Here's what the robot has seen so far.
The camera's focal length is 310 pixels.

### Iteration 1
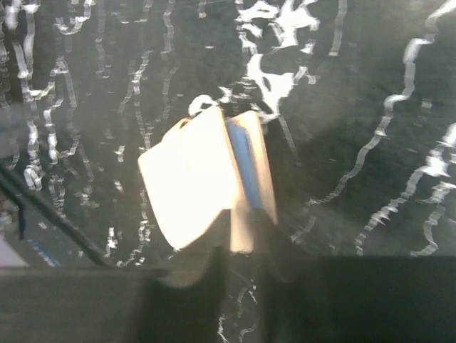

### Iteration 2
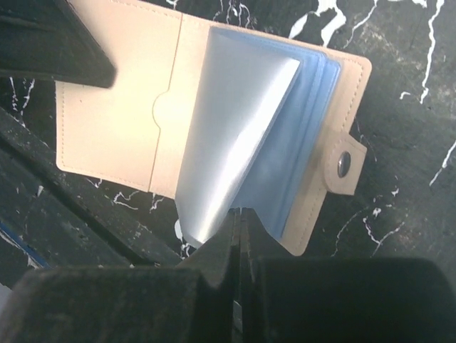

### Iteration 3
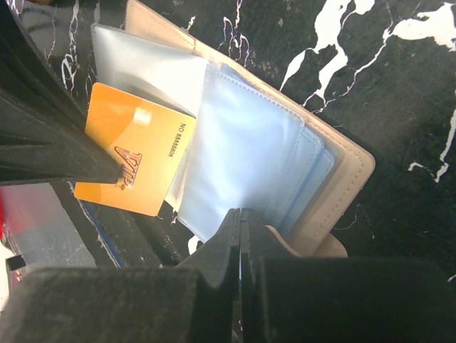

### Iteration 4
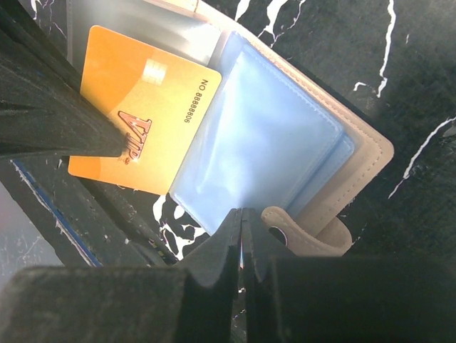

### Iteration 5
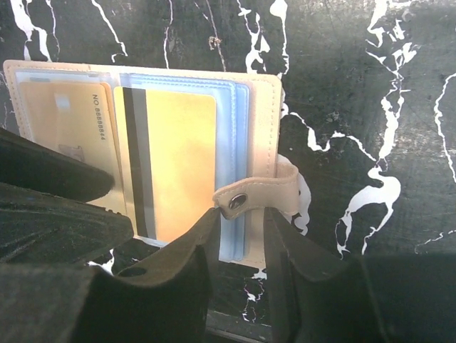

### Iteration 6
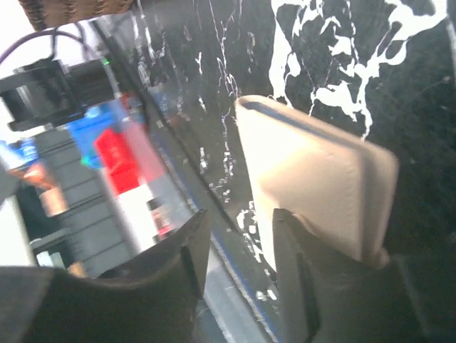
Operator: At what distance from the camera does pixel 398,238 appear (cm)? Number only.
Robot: 10.4
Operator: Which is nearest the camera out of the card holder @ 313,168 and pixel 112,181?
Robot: card holder @ 313,168
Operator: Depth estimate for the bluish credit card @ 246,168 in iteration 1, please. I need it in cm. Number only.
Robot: 16.0
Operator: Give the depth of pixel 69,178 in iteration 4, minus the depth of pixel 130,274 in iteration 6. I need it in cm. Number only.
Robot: 20.3
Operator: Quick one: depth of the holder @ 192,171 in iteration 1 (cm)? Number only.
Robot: 18.0
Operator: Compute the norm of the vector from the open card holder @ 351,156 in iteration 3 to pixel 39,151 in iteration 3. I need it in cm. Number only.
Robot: 15.5
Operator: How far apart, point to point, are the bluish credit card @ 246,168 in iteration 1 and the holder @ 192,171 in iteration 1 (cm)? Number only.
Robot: 3.6
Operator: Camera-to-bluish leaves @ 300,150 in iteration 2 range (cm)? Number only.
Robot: 12.8
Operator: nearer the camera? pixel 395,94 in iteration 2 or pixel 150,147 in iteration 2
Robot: pixel 395,94 in iteration 2
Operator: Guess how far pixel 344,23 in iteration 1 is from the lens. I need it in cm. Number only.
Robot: 14.2
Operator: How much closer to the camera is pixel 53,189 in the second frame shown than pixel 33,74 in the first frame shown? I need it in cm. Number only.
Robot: 5.2
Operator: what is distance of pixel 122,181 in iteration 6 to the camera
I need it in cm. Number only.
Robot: 89.8
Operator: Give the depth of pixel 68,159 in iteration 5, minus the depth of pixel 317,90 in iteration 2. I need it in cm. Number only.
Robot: 5.0
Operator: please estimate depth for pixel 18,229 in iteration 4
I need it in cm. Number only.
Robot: 38.6
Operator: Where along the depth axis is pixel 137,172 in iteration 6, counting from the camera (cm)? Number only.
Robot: 90.5
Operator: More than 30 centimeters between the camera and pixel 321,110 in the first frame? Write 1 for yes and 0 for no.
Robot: 0
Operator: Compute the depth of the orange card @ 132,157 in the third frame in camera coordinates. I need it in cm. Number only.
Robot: 18.2
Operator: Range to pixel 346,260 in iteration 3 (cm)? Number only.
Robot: 3.2
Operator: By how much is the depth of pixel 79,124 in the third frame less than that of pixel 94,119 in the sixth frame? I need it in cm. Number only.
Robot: 67.4
